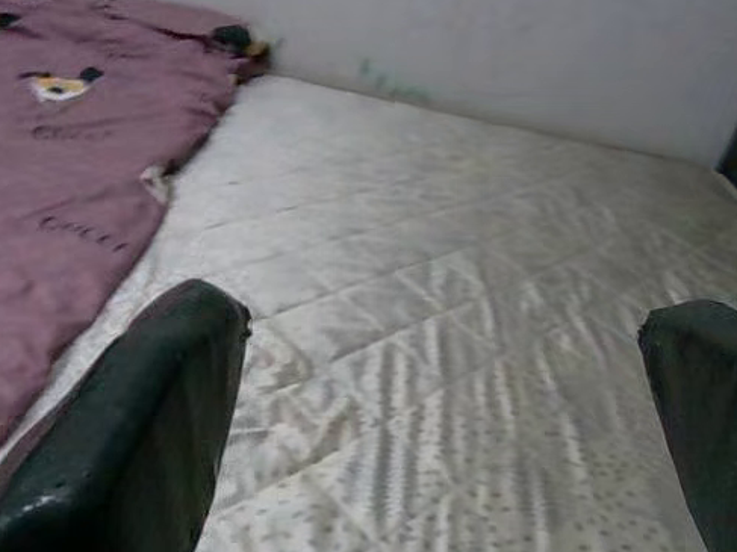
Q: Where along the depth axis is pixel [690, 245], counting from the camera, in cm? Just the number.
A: 107.7
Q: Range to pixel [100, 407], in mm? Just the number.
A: 63
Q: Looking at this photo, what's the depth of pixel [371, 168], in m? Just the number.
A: 1.078
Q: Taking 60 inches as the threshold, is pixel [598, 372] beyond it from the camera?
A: No
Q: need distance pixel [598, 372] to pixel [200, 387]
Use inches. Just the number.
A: 29.2
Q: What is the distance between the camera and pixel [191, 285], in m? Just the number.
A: 0.093
